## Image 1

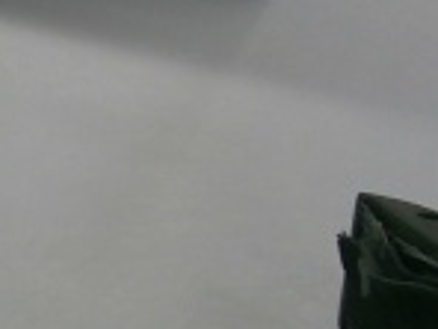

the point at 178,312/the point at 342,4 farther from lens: point at 342,4
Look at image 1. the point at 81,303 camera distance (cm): 17
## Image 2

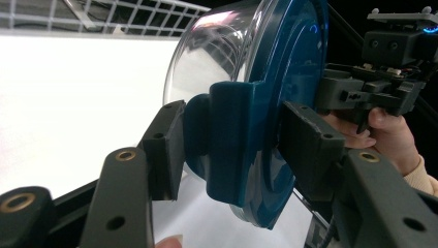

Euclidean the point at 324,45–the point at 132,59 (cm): 47
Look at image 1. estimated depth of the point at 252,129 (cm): 21
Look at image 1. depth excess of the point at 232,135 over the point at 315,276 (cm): 3
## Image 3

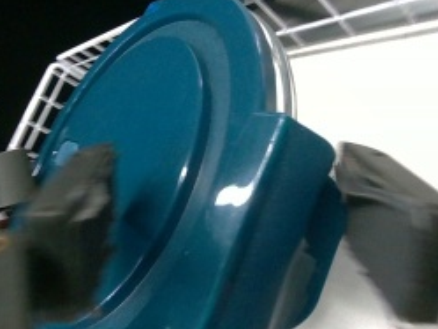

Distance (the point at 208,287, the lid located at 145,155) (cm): 7
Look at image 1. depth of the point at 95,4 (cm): 24
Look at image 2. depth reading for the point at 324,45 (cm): 18
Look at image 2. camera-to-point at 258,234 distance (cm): 46
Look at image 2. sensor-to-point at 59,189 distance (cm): 29
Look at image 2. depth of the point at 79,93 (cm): 39
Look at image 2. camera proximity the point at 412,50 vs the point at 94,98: point at 412,50
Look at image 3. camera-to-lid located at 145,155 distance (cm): 13
